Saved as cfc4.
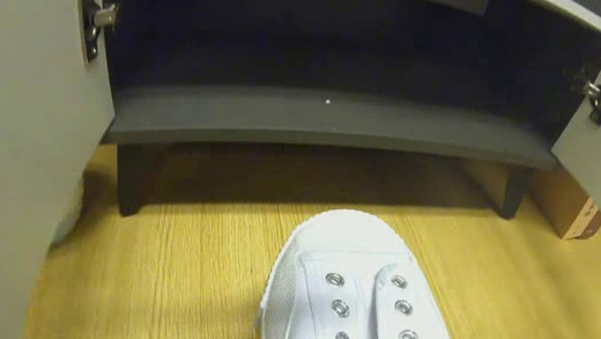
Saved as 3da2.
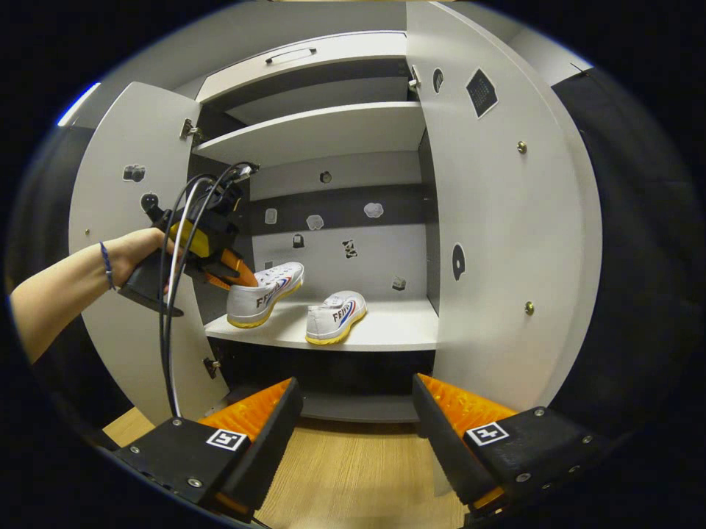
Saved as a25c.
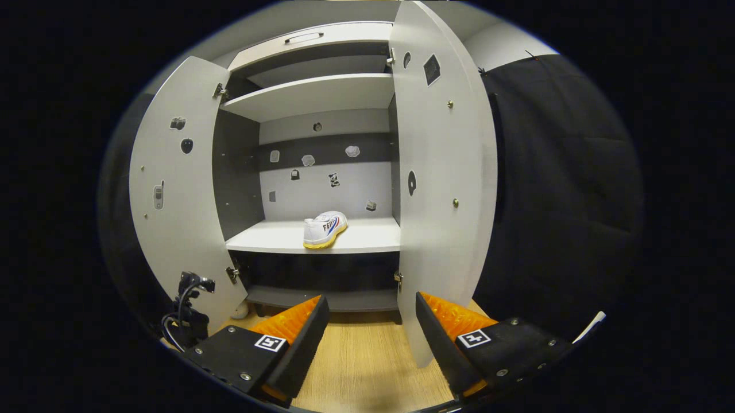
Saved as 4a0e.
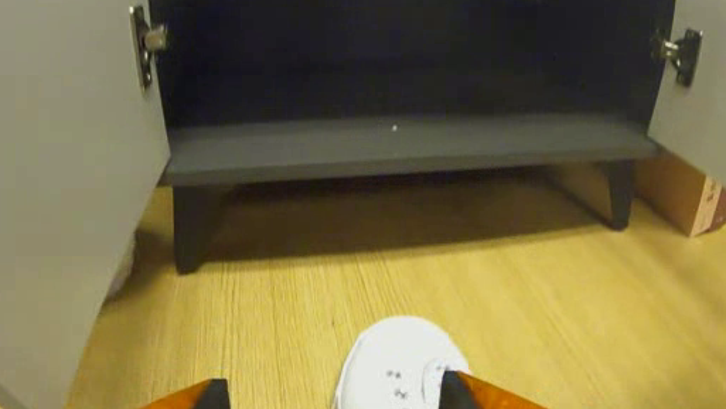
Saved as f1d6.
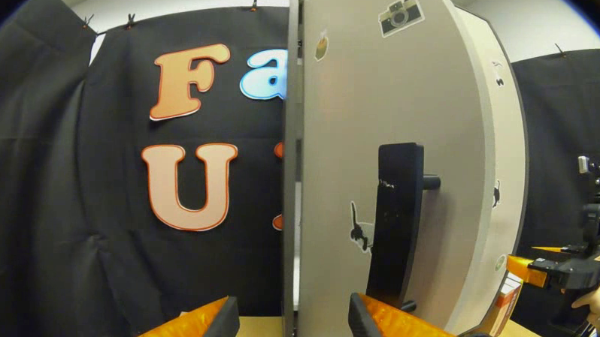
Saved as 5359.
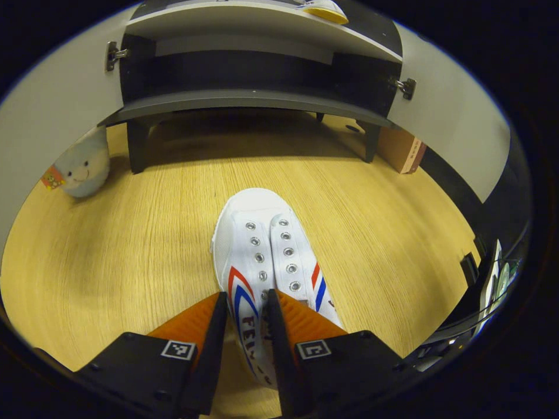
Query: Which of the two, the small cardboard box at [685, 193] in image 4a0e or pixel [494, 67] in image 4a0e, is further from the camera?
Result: Pixel [494, 67] in image 4a0e.
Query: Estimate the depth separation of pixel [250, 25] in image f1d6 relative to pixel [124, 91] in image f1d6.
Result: 0.147 m.
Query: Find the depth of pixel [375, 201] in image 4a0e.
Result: 0.508 m.
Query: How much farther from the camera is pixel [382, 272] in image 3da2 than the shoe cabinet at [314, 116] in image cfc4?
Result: 0.357 m.
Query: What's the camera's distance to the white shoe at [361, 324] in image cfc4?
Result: 0.148 m.
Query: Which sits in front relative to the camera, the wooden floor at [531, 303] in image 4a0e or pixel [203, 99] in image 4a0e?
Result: The wooden floor at [531, 303] in image 4a0e.
